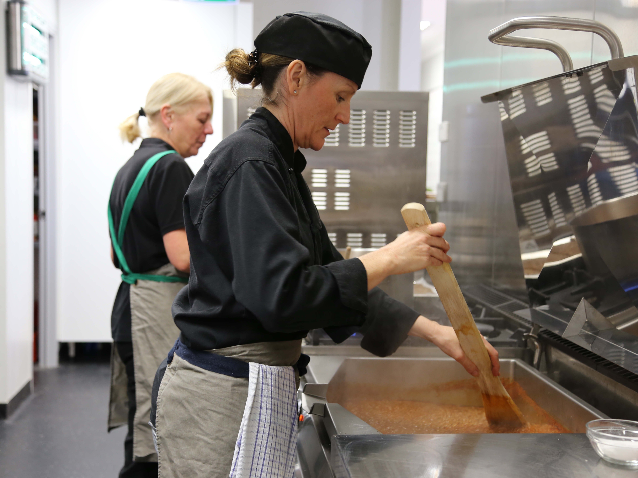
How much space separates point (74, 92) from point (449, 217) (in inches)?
119

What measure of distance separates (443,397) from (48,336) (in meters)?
3.66

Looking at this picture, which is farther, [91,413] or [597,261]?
[91,413]

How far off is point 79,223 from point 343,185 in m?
3.03

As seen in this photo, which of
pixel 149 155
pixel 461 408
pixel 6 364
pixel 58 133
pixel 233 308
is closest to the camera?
pixel 233 308

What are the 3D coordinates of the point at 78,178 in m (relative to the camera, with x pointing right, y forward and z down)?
(-1.84, 4.38, -0.46)

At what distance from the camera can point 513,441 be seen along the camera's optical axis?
1043 millimetres

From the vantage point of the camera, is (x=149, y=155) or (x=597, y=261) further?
(x=149, y=155)

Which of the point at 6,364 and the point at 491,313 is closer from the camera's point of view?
the point at 491,313

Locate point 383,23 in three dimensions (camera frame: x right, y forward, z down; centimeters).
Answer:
(40, 355, -132)

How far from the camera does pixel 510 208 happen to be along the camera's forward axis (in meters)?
2.20

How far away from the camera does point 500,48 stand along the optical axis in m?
2.30

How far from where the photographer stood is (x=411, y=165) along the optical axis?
2.08 meters

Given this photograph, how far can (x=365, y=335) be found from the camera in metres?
1.41

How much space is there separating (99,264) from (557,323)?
149 inches

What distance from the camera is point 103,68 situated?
4306mm

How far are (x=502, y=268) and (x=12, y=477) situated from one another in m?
2.44

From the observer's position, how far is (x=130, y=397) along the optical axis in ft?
6.98

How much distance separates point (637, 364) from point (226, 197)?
824mm

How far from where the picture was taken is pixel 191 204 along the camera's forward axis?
42.3 inches

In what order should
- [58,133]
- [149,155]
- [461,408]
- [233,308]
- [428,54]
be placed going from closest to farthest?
[233,308]
[461,408]
[149,155]
[58,133]
[428,54]

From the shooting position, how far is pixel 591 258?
1.24 metres

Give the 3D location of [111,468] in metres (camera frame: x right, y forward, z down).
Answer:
(-1.03, 2.84, 1.14)
